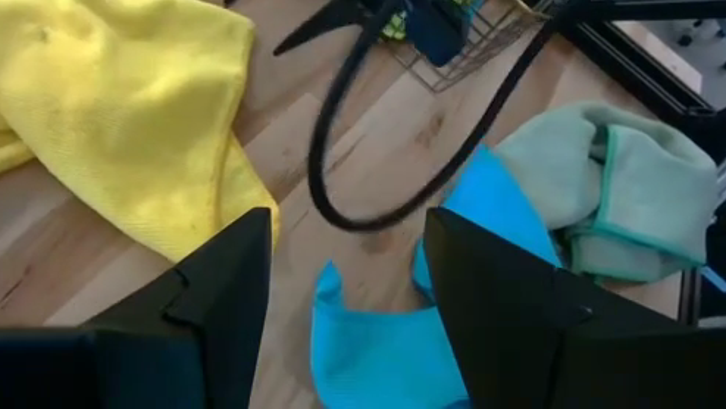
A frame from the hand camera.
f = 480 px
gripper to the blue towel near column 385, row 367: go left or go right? I'm going with right.
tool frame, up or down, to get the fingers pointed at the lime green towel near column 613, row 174 Move down.
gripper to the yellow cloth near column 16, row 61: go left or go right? I'm going with left.
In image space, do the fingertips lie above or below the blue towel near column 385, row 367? In the shot, the fingertips are above the blue towel near column 385, row 367.
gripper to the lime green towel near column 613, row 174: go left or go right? I'm going with right.
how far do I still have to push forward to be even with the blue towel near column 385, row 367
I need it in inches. 4.0 in or so.
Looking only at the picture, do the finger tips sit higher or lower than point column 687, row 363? In the picture, the finger tips appear higher than point column 687, row 363.
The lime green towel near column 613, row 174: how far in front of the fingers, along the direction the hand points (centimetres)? About 24.5 cm.
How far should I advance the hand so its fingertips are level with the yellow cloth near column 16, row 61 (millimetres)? Approximately 160 mm.
